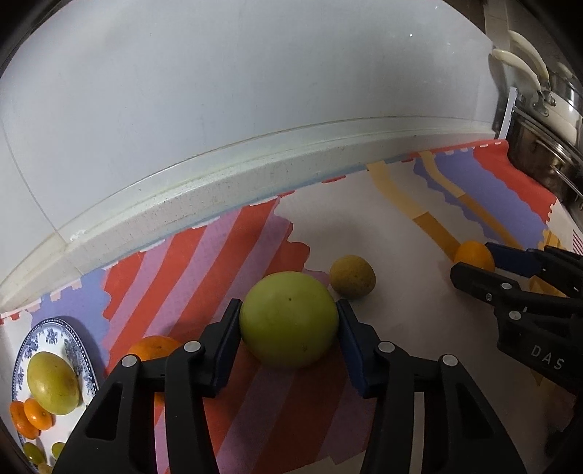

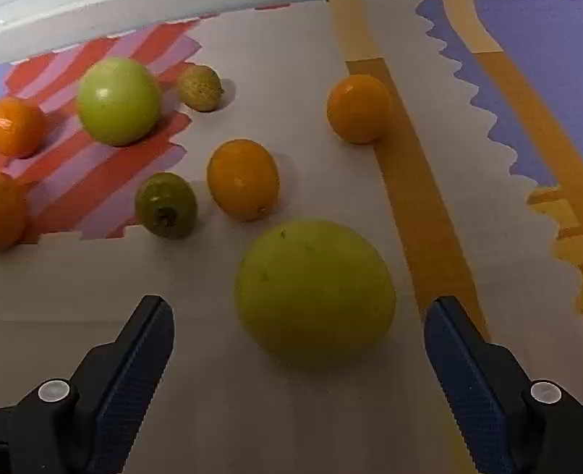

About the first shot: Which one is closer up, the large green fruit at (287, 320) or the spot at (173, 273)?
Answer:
the large green fruit at (287, 320)
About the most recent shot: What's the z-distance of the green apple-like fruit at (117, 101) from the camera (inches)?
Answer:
~8.5 inches
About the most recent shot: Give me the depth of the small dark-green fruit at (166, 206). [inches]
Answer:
~7.0 inches
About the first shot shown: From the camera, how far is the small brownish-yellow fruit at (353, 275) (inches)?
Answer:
~4.8 inches
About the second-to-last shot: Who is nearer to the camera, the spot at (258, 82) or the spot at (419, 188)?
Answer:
the spot at (258, 82)
